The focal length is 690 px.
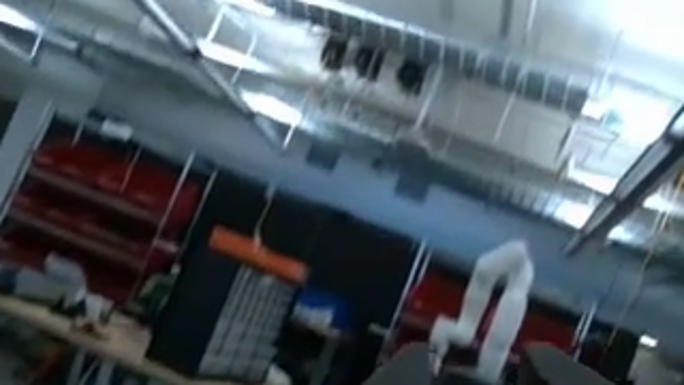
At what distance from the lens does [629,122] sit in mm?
3668

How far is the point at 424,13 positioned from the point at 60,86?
2870 mm

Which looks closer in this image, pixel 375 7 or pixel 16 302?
pixel 16 302

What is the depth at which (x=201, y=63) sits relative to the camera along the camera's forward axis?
16.204ft

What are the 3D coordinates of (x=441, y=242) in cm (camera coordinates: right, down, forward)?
(69.5, 35.0, 474.9)

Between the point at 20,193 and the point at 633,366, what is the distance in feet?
14.53

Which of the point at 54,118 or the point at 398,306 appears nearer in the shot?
the point at 398,306

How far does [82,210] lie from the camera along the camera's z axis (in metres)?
5.02

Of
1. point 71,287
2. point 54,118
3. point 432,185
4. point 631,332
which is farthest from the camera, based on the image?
point 54,118

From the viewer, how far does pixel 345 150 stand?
5.04m

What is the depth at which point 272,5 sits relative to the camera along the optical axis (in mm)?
4188

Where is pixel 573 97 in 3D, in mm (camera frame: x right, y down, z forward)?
(1273, -520, 3736)

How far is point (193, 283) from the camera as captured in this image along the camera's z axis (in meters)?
2.16

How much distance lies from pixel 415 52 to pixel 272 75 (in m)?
1.20

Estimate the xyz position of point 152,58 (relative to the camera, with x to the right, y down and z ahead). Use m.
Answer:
(-1.284, -0.908, 5.036)

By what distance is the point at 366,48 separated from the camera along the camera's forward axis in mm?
4535

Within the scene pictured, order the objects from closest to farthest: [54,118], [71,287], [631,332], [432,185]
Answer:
[71,287], [631,332], [432,185], [54,118]

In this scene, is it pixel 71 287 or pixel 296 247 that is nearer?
pixel 71 287

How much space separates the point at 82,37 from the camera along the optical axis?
5.08 metres

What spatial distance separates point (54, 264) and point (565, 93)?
265.4cm

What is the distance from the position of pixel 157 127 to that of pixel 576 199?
3026mm

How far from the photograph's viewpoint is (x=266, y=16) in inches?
175.04

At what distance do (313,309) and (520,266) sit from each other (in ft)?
7.20
